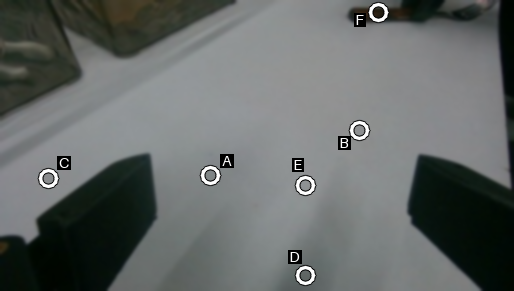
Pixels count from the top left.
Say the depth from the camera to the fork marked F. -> 28.9 cm
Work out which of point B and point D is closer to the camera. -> point D
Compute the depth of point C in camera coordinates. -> 12.9 cm
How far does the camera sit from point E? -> 14.7 cm
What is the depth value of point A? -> 14.3 cm
